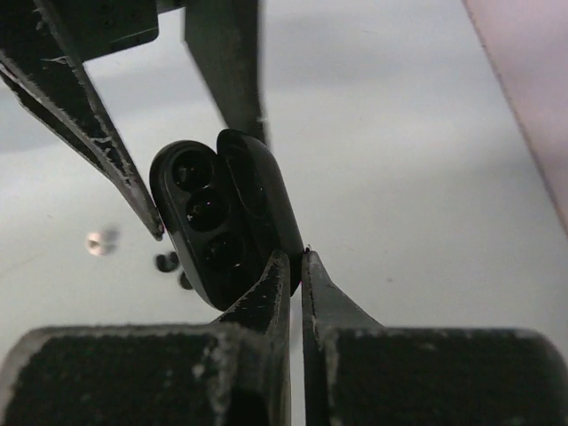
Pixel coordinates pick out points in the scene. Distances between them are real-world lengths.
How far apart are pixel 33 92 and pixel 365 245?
0.393 m

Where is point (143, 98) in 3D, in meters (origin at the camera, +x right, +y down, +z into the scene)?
(-0.182, -0.149, 0.502)

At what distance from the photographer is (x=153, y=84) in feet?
1.671

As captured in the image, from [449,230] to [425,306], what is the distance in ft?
0.335

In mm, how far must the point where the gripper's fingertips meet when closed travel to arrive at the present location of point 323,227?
314

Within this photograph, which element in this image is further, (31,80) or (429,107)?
(429,107)

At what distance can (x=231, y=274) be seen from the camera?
14.1 centimetres

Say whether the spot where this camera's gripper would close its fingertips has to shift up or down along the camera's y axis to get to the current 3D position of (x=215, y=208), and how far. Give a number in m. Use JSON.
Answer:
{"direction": "up", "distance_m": 0.019}

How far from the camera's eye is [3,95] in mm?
490

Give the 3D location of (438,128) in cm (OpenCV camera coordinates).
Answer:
(21.3, -11.6, 51.6)

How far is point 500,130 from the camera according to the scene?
52.2 cm

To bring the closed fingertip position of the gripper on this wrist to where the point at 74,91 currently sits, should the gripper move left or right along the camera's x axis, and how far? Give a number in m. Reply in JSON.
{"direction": "left", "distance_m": 0.065}

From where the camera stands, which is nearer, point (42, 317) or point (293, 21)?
point (42, 317)

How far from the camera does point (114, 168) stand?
0.124m

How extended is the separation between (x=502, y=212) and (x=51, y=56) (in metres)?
0.514

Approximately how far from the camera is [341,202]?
1.548 ft

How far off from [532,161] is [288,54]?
1.209ft

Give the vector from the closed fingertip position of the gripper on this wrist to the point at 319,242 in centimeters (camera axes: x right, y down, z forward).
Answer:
(3.8, 1.8, 30.5)

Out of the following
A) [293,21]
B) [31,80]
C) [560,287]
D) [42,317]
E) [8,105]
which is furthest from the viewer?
[293,21]

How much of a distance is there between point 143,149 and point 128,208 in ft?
0.254

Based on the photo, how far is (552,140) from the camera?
483 mm

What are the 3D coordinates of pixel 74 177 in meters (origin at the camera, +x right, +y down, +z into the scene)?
(-0.249, -0.042, 0.461)

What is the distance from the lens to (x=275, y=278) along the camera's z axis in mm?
111

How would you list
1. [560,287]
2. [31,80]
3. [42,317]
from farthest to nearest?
[560,287] > [42,317] > [31,80]

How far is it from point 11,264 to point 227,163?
1.334ft

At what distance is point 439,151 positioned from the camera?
504 millimetres

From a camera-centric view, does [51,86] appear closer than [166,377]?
No
